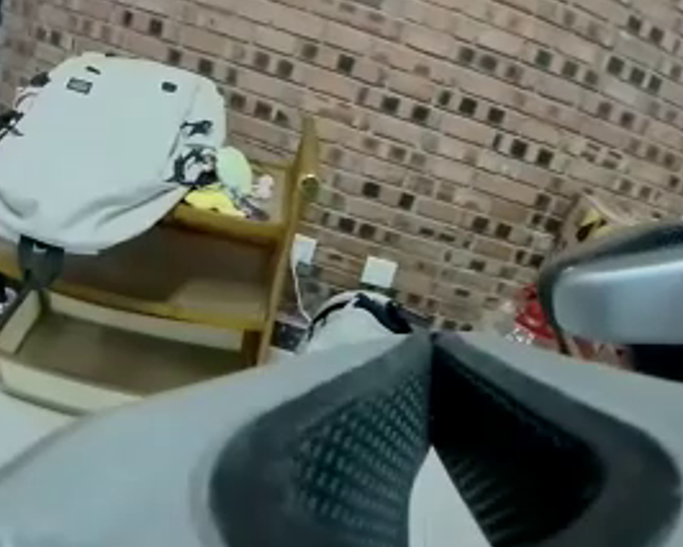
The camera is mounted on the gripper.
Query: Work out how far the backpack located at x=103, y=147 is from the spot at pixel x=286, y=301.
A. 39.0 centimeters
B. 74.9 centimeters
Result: B
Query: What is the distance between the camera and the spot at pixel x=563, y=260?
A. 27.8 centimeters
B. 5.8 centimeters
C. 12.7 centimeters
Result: C
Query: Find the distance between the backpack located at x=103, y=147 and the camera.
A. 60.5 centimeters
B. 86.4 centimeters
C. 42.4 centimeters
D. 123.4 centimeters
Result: A
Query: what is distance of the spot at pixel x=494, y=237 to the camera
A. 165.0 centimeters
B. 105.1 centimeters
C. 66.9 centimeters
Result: B
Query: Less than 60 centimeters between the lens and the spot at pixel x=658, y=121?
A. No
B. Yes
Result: A
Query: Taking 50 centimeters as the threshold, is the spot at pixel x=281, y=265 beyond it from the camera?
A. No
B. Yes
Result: B
